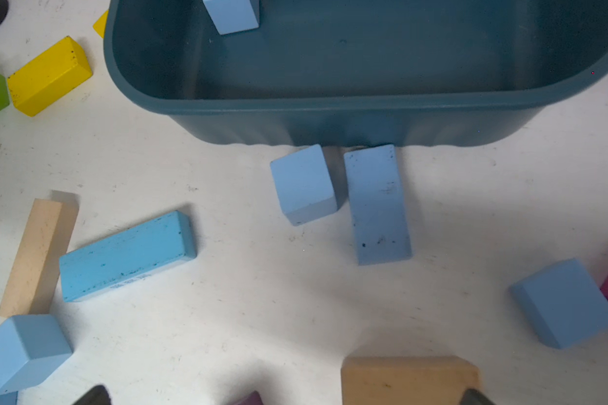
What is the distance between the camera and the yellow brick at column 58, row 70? approximately 24.8 centimetres
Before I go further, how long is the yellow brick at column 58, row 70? approximately 6.4 centimetres
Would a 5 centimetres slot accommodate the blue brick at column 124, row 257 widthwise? yep
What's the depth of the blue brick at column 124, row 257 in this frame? approximately 20.3 centimetres
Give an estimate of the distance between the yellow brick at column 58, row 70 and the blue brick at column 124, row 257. approximately 15.3 centimetres
